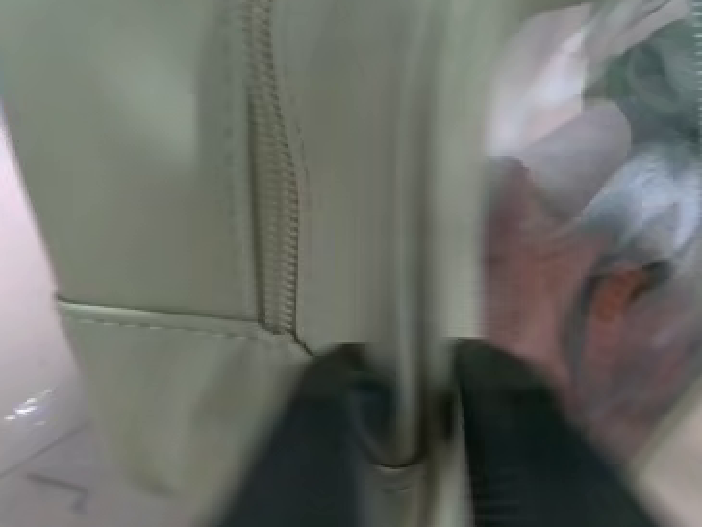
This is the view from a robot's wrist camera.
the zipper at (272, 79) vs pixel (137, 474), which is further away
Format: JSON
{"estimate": "pixel (137, 474)"}

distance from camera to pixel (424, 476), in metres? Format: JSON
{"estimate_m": 0.098}

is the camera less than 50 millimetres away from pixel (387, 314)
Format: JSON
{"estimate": false}

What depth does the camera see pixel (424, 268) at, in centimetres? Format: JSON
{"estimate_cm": 9.4}

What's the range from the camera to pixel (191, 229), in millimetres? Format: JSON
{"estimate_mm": 129}

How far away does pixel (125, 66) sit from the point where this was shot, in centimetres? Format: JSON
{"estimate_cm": 12.2}

